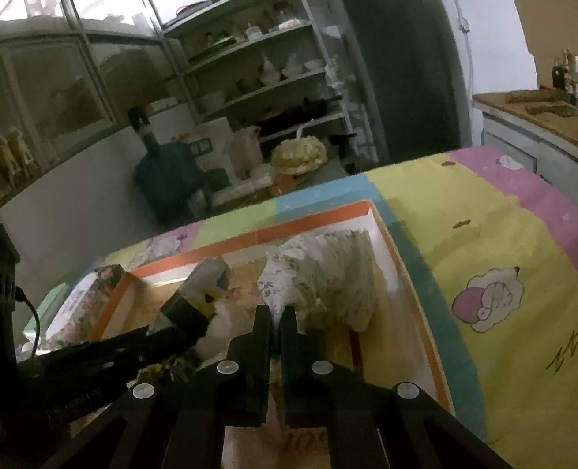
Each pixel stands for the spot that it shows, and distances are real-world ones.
The Euclidean distance from the spot at <294, 441> to the spot at <143, 117> measures 109 cm.
Of the spot at <143, 117> and the spot at <308, 449>, the lower depth value goes to the spot at <308, 449>.
Of the spot at <278, 28> and the spot at <285, 287>, the more distant from the viewpoint is the spot at <278, 28>.
The z-distance from the camera to the spot at <294, 441> is 12 cm.
The spot at <470, 189> has a depth from the camera of 25 cm.
